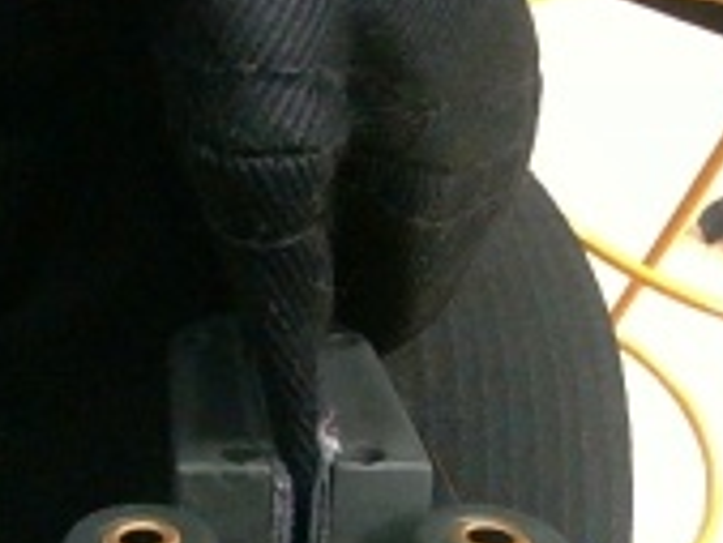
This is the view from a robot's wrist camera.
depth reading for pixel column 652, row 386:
46.1 centimeters.
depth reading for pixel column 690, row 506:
42.0 centimeters.
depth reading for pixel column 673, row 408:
45.5 centimeters.
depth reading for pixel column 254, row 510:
8.1 centimeters.
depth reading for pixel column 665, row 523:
41.2 centimeters.
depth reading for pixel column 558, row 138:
57.3 centimeters.
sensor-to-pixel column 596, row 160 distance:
56.7 centimeters.
